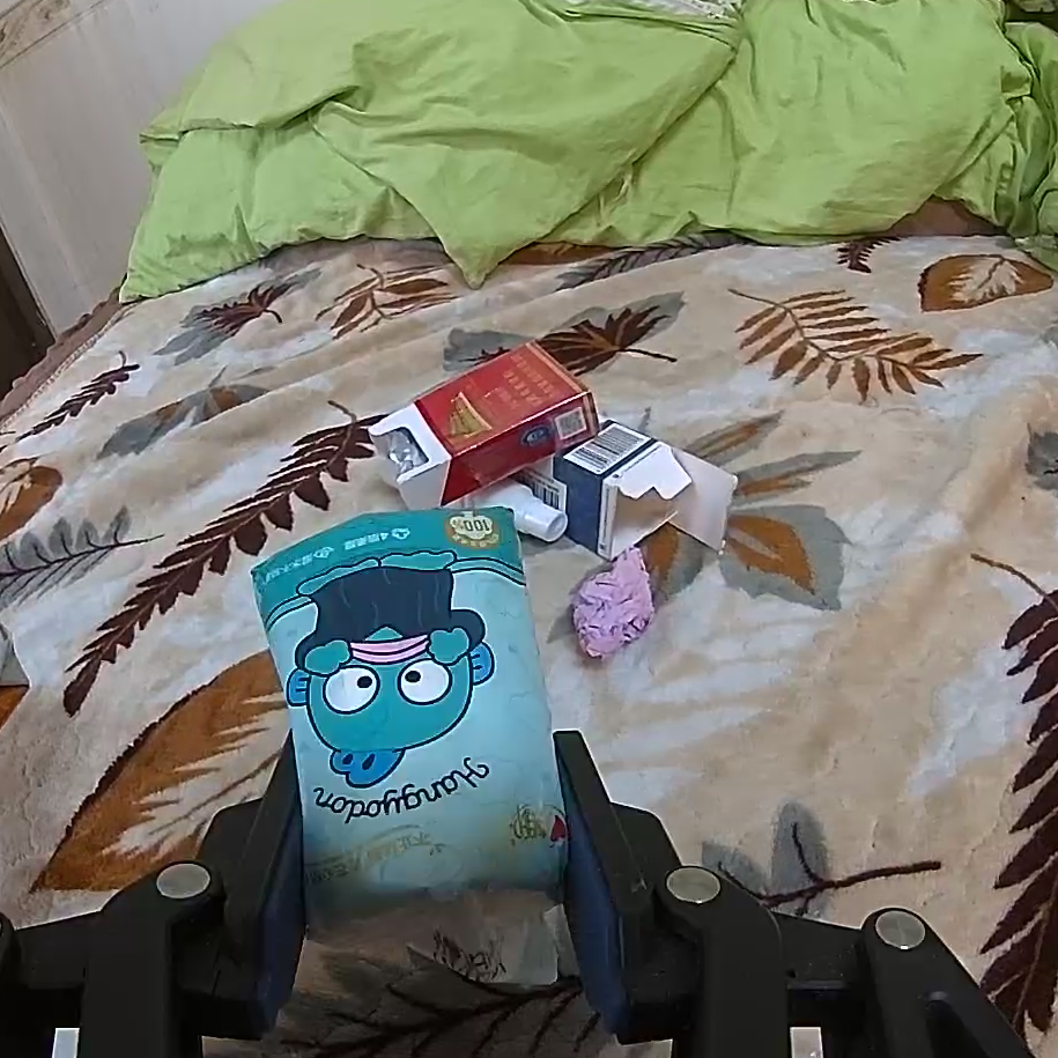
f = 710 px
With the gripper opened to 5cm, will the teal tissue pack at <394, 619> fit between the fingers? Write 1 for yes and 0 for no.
1
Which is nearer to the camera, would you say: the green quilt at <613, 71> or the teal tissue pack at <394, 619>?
teal tissue pack
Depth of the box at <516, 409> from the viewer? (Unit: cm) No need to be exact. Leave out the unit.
29
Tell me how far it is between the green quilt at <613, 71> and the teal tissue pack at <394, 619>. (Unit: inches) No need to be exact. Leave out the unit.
23
